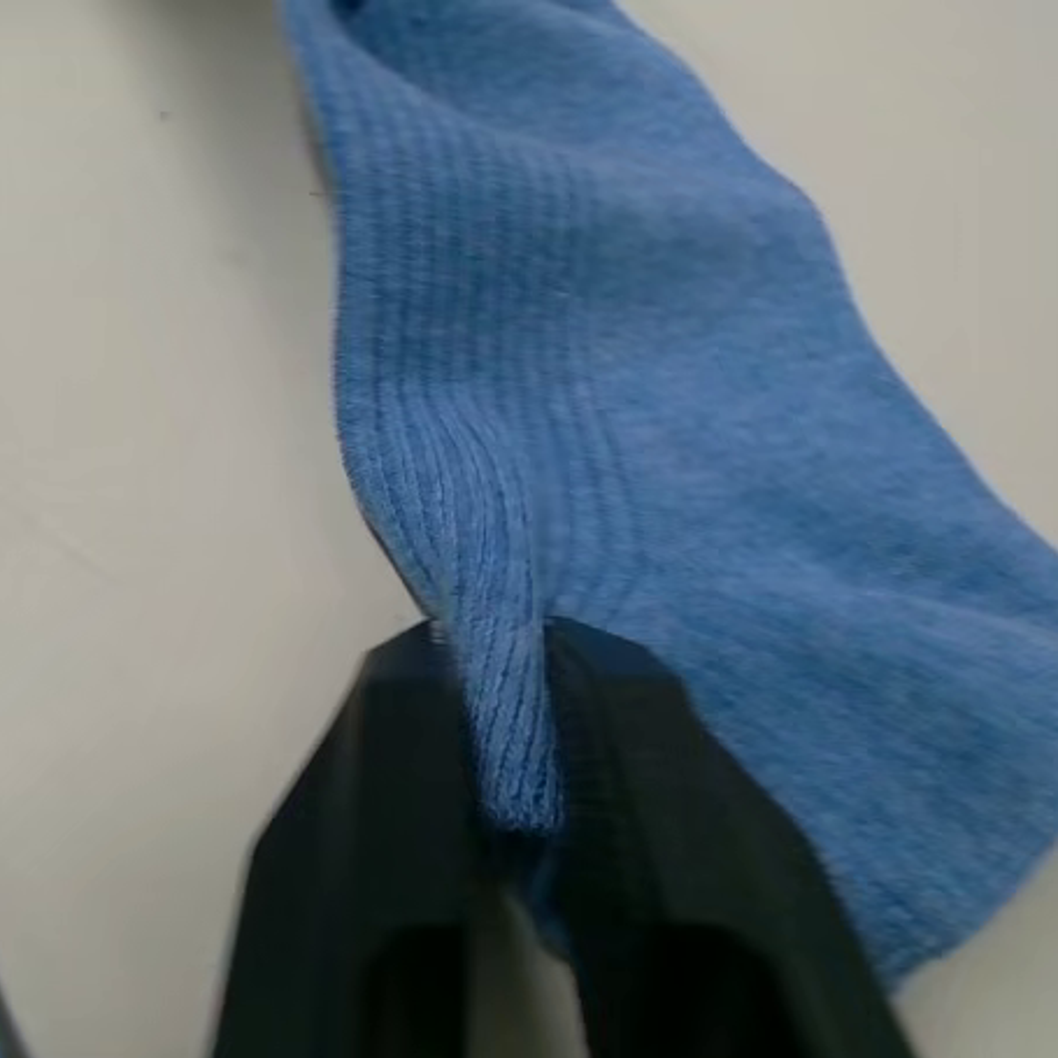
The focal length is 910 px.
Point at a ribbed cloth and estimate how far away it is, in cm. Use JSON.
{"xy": [624, 412], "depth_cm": 11.3}
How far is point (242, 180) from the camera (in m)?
0.123
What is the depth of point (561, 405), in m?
0.112
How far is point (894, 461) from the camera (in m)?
0.115
